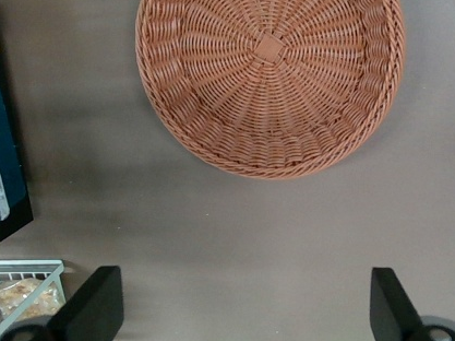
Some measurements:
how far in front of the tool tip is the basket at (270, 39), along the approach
350 millimetres
